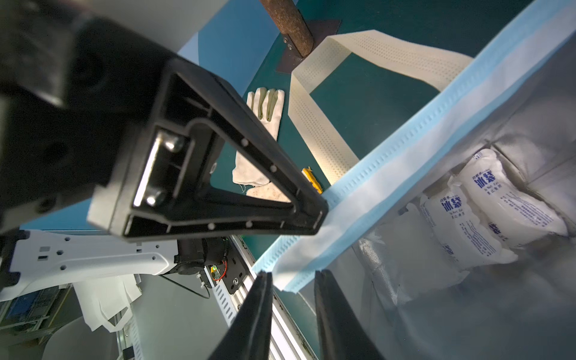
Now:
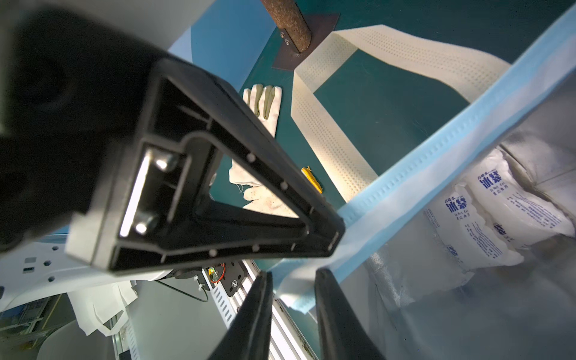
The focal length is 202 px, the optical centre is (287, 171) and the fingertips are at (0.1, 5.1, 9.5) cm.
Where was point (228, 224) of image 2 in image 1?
[225, 205]
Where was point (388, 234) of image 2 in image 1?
[371, 220]
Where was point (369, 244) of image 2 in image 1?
[353, 228]
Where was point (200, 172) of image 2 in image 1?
[202, 158]
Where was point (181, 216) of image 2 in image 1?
[185, 194]
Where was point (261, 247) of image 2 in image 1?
[253, 224]
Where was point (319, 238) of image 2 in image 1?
[305, 217]
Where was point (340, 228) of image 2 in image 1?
[324, 208]
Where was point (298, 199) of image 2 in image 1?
[286, 181]
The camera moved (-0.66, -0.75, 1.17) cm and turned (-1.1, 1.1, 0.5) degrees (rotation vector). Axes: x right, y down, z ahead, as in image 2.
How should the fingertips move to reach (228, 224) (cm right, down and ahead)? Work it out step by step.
In image 1: (225, 205)
Lens distortion: small
Without the rotation = (225, 205) rotated by (1.1, -1.1, -0.5) degrees = (221, 202)
Parallax in y = 202 - 224 = -22 px
Pixels from centre = 202 - 171 = 31 px
Depth = (focal length * move down - pixels from centre * move ahead) / parallax = (202 * (-0.75) - 31 * 1.17) / (-22) = (-151.5 - 36.27) / (-22) = -187.77 / (-22) = 8.5 cm
Right of the camera = (x - centre x) * depth / focal length = (228 - 287) * 8.5 / 202 = -2.5 cm
Down from the camera = (y - centre y) * depth / focal length = (224 - 171) * 8.5 / 202 = 2.2 cm
Offset = (right, down, depth) - fingertips = (-2.5, 2.2, 8.5) - (0.1, 5.1, 9.5) = (-2.6, -2.9, -1.0) cm
Would closing now pinch that exact spot? no
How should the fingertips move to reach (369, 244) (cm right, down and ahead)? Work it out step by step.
In image 1: (353, 228)
Lens distortion: small
Without the rotation = (353, 228) rotated by (1.1, -1.1, -0.5) degrees = (349, 223)
Parallax in y = 223 - 244 = -21 px
Pixels from centre = 223 - 171 = 52 px
Depth = (focal length * move down - pixels from centre * move ahead) / parallax = (202 * (-0.75) - 52 * 1.17) / (-21) = (-151.5 - 60.84) / (-21) = -212.34 / (-21) = 10.1 cm
Right of the camera ≈ 4.1 cm
Down from the camera ≈ 3.4 cm
Offset = (right, down, depth) - fingertips = (4.1, 3.4, 10.1) - (0.1, 5.1, 9.5) = (4.0, -1.7, 0.6) cm
Would closing now pinch that exact spot? maybe
